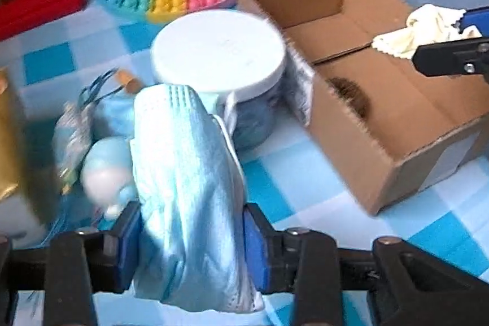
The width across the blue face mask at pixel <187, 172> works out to 1.4 inches.
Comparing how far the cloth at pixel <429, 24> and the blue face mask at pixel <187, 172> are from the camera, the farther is the cloth.
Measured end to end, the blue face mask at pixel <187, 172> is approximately 3.2 inches.
